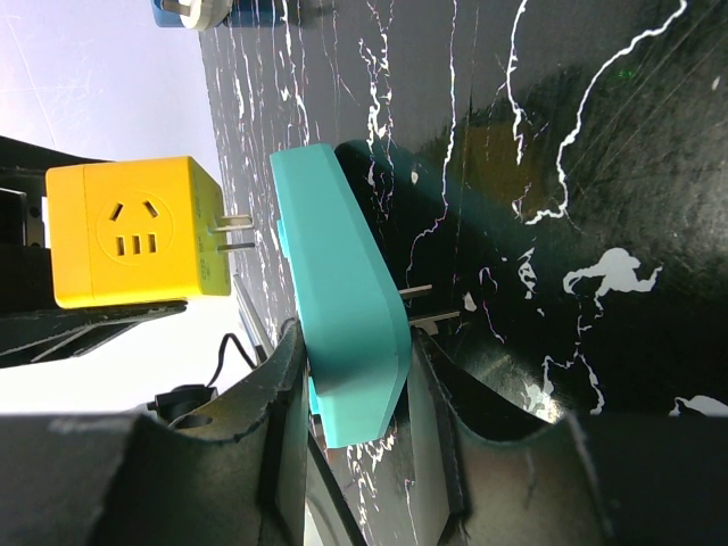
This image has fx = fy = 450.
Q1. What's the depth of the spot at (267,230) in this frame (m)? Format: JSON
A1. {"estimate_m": 0.426}

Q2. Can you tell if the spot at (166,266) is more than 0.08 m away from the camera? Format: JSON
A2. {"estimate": true}

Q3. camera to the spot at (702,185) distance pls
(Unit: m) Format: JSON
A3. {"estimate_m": 0.073}

